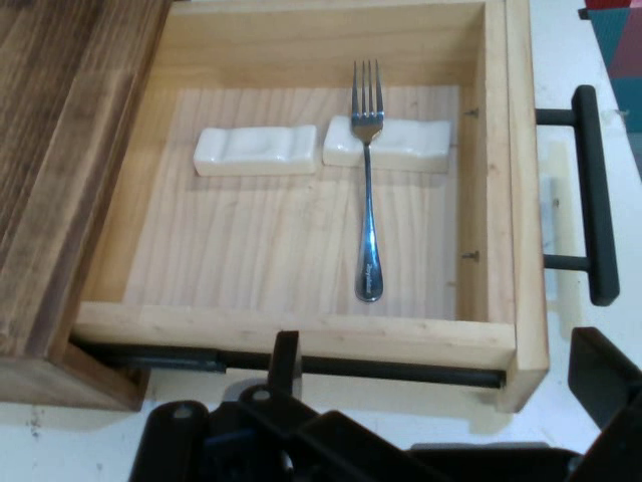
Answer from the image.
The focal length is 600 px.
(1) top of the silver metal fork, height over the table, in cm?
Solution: 5.7 centimeters
